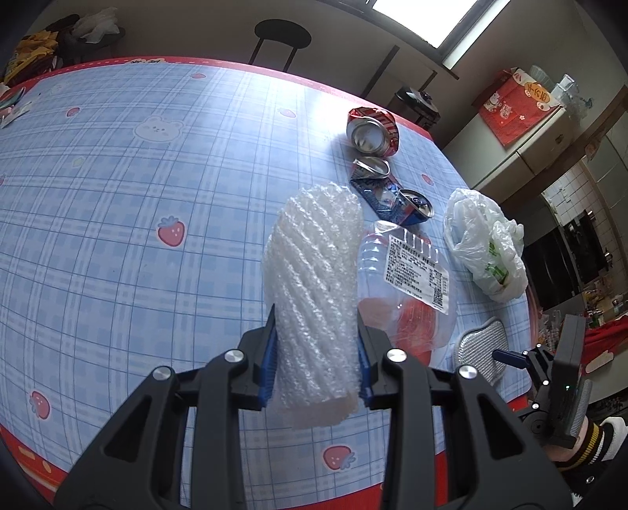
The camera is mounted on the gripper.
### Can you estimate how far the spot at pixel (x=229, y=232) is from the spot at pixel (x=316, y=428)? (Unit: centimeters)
Best guess: 17.8 centimeters.

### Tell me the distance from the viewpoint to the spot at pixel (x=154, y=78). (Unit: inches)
Close to 10.1 inches.

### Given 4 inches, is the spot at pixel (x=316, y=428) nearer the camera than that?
No.

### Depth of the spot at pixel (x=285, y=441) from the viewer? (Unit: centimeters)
Somewhere near 13.8 centimeters.

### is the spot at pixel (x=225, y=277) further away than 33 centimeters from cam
No.

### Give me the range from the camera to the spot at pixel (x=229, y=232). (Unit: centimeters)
Roughly 20.0 centimeters.

